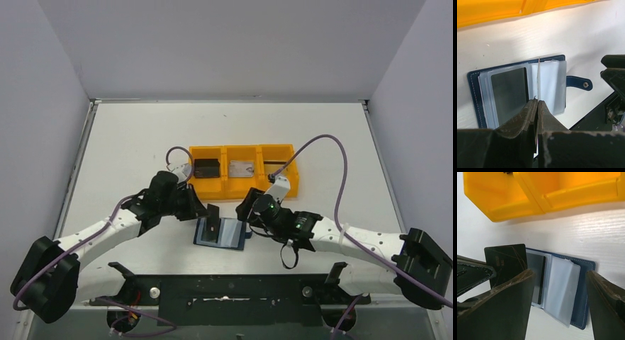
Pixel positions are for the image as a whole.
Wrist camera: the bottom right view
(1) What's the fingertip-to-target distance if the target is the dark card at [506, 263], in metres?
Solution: About 0.100 m.
